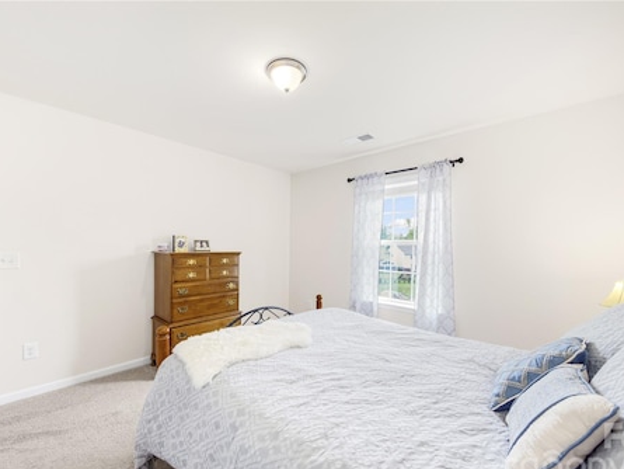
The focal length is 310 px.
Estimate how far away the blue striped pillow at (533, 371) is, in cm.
119.6
